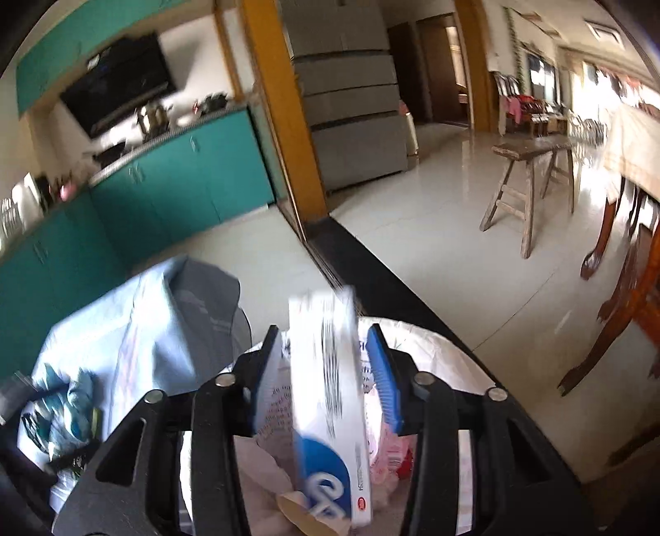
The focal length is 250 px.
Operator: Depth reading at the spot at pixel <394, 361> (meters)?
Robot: around 0.09 m
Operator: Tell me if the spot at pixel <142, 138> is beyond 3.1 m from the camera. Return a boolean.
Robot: false
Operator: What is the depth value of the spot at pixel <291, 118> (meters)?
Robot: around 1.06 m
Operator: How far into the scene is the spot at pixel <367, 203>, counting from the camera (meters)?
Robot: around 1.52 m
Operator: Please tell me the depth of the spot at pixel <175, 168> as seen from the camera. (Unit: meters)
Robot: around 1.35 m
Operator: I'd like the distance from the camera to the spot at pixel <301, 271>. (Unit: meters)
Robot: around 1.15 m
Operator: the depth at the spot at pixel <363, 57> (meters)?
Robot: around 1.24 m
